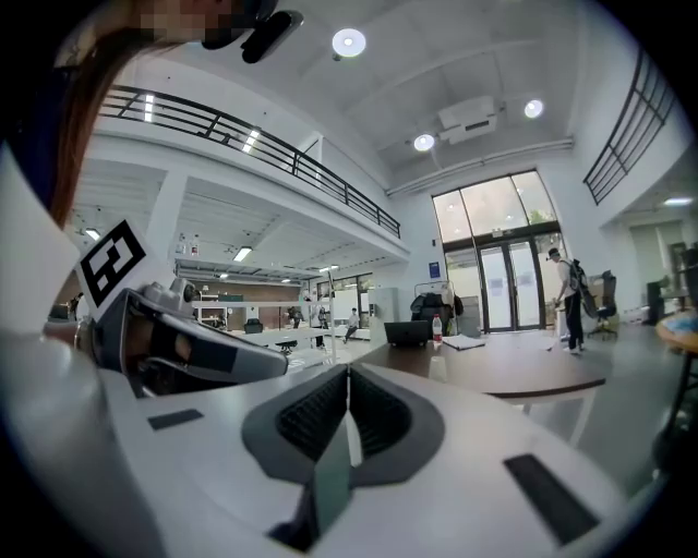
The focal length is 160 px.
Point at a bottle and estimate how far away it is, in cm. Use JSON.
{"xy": [437, 320], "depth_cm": 108.7}
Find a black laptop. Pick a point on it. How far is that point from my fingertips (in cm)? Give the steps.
Where the fingertips would meet: pixel (340, 359), depth: about 10.7 cm
Black laptop: pixel (404, 334), depth: about 112.2 cm
Ahead = object depth - fingertip depth = 112.2 - 10.7 = 101.5 cm
Right of the fingertips: about 38.8 cm
Down from the fingertips: about 31.6 cm
Total distance = sqrt(ahead^2 + right^2 + down^2) = sqrt(101.5^2 + 38.8^2 + 31.6^2) = 113.2 cm
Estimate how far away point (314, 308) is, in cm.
497.1
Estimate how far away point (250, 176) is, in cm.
154.7
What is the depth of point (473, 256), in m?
3.924
